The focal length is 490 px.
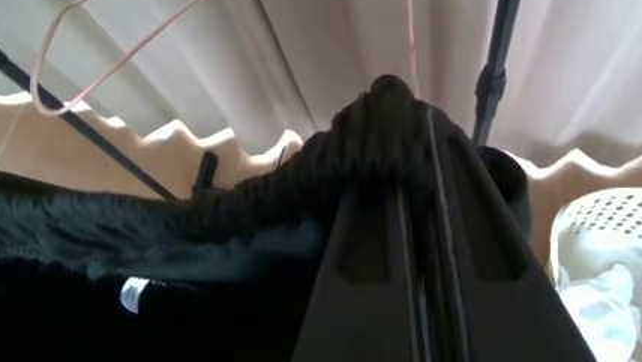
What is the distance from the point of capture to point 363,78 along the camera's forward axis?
102.8 centimetres

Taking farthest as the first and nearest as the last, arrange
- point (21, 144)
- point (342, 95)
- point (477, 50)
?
point (21, 144), point (342, 95), point (477, 50)

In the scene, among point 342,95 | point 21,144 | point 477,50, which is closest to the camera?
point 477,50

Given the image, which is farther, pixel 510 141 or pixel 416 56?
pixel 510 141

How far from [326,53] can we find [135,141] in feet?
2.88

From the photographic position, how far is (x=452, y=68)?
0.93 m

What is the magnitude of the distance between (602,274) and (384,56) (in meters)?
0.77

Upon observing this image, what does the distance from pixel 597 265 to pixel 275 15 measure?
3.166 ft

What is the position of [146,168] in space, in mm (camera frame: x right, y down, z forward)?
(-538, -40, 1594)

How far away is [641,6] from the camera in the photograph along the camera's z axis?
2.283ft

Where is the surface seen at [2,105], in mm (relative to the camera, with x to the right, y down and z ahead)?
(-1065, -256, 1754)

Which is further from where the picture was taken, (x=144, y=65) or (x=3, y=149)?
(x=3, y=149)

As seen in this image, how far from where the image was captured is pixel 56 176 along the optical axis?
5.468ft

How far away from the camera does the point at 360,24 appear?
2.835 ft

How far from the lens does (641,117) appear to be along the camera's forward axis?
3.199 ft

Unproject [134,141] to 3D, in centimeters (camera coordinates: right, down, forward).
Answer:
(-58.1, -12.5, 160.7)

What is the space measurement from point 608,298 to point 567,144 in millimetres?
412

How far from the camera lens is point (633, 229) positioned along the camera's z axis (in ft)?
3.54

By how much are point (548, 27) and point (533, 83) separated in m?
0.17

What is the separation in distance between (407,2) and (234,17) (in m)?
0.31

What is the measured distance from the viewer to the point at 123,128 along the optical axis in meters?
1.51

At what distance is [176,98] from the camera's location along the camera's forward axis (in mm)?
1251

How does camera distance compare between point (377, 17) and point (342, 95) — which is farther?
point (342, 95)
